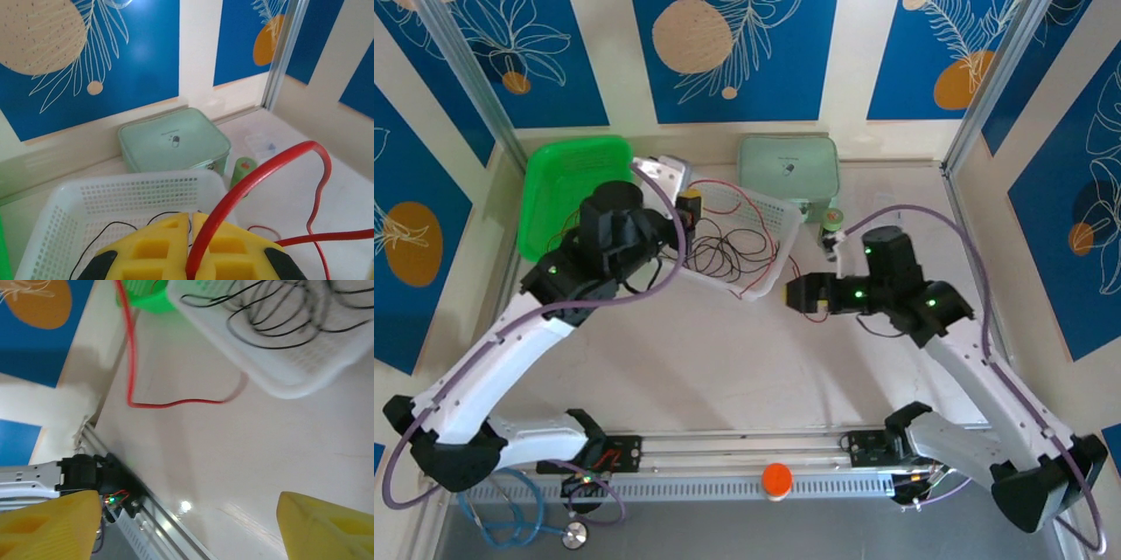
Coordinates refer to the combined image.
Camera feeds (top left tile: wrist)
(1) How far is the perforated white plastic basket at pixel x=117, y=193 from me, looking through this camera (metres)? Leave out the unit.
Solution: 0.497
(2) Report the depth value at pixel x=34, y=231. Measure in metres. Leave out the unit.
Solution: 0.390
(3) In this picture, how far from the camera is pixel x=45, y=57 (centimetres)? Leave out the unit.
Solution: 44.8
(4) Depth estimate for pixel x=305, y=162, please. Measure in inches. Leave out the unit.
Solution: 26.5
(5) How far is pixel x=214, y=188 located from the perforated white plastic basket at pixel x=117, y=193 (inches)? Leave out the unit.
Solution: 8.2
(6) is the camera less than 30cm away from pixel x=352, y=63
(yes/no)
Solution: No
